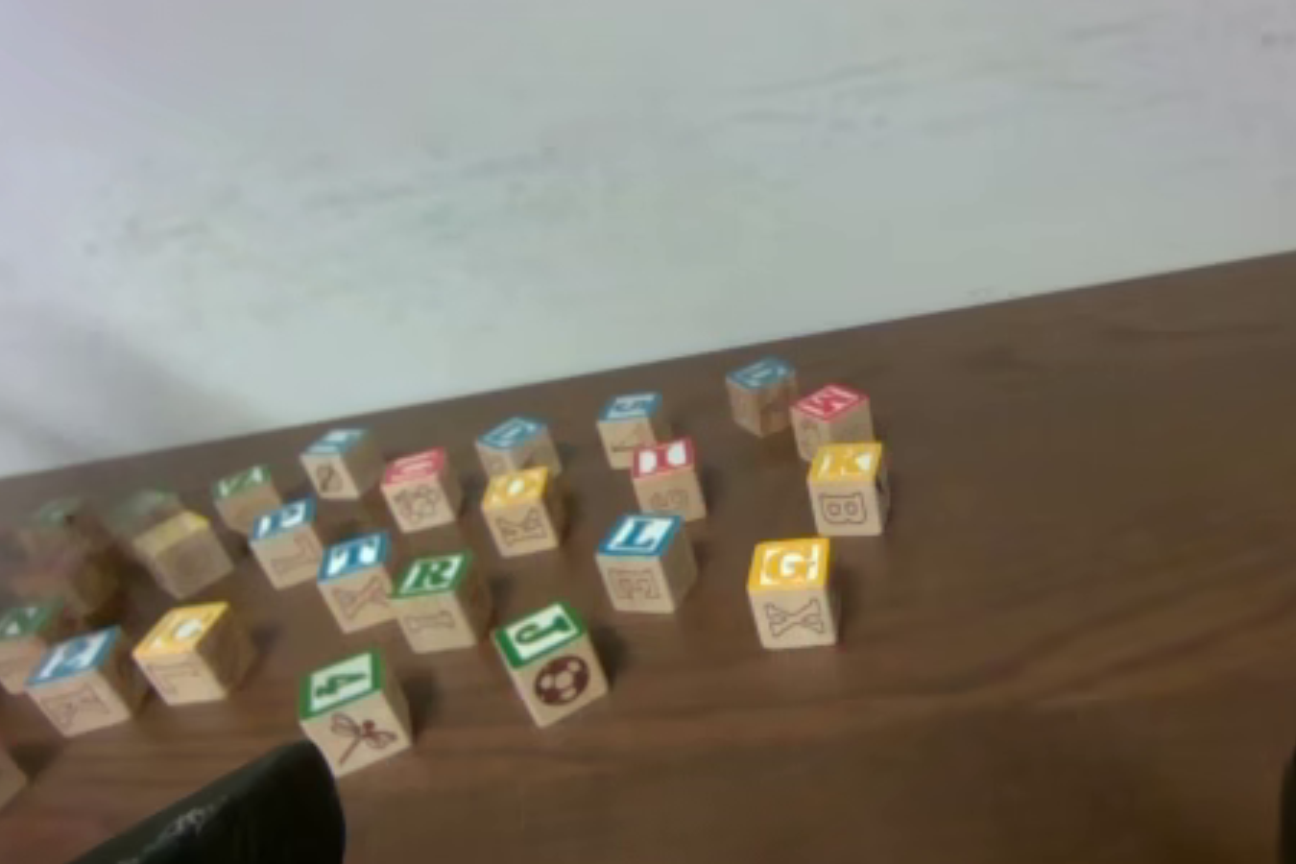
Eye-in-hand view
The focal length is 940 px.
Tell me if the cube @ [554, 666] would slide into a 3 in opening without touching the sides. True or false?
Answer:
True.
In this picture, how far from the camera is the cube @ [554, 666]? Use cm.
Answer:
34.3 cm.
